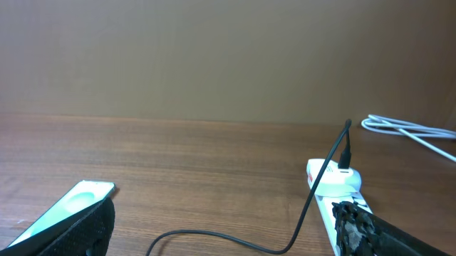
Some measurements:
The gripper tips — how far from the socket at (333, 186)?
11.1 inches

